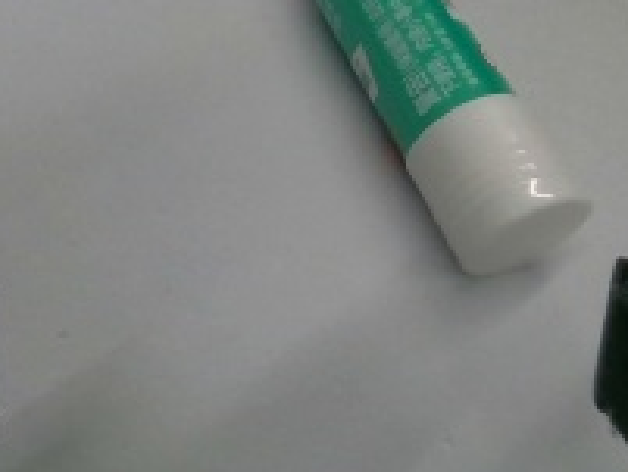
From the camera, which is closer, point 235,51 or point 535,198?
point 535,198

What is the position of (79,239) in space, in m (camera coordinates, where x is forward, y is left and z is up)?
(0.133, 0.047, -0.001)

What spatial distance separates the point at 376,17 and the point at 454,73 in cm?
2.3

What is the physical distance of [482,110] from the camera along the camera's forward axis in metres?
0.134

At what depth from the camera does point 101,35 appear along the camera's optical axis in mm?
162

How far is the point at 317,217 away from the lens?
14.5cm

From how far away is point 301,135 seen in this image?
15.6 cm

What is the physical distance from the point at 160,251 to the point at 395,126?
2.14 inches

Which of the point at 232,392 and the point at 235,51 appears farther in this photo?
the point at 235,51

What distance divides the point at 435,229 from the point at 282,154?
3.7 centimetres

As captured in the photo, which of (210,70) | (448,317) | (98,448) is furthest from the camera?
(210,70)

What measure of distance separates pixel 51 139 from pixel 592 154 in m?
0.124

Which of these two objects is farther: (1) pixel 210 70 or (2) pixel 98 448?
(1) pixel 210 70

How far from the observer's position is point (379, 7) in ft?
0.486

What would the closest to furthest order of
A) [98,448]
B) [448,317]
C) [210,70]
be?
[98,448]
[448,317]
[210,70]

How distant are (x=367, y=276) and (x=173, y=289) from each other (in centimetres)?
3.9

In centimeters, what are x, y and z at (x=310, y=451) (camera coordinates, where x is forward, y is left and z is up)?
(11.9, 0.1, -3.8)

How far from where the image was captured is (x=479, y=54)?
0.142 meters

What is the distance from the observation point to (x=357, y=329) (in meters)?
0.133

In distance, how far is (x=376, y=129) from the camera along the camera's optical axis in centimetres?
16.0

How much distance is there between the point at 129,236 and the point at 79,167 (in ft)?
0.068

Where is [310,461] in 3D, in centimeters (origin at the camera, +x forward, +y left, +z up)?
(11.8, 0.1, -3.9)

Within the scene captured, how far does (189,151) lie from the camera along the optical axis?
148 millimetres
